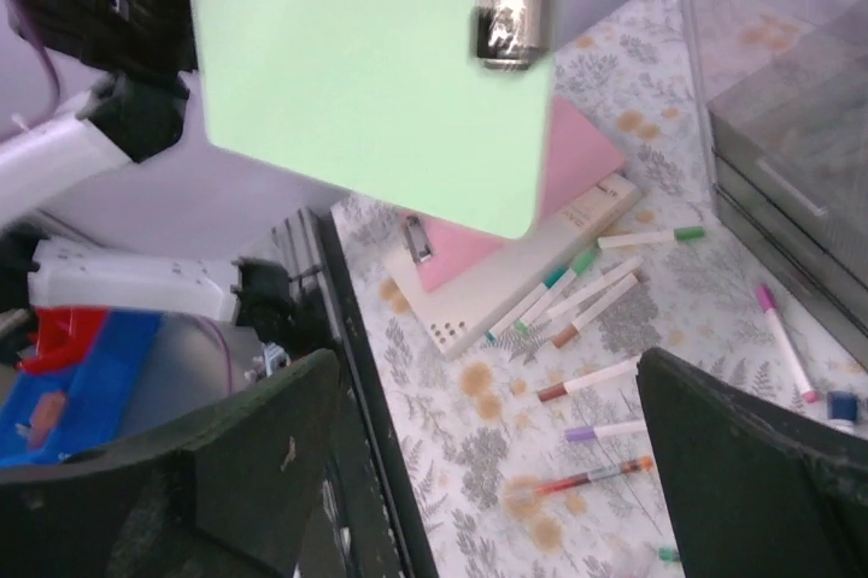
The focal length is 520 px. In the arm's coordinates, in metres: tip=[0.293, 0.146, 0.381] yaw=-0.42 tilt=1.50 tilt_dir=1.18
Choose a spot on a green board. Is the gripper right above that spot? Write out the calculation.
Green board: at (353, 96)
Going straight down, the gripper lands at: (687, 557)
Offset right in the image ≈ -0.069 m
Offset up in the image ≈ 0.155 m
Image right, in the arm's axes = (cos(yaw), sin(yaw)) = (cos(-0.42), sin(-0.42)) = (0.913, -0.408)
Image up, in the arm's axes = (-sin(yaw), cos(yaw)) = (0.408, 0.913)
Move = offset right × image right + offset up × image up = -0.069 × (0.913, -0.408) + 0.155 × (0.408, 0.913) = (0.000, 0.170) m
Target = tip + move = (0.293, 0.146) + (0.000, 0.170) = (0.293, 0.316) m
Distance to move = √(0.000² + 0.170²) = 0.170 m
Lined up (within 0.02 m)? 0.170 ≥ 0.02, so no
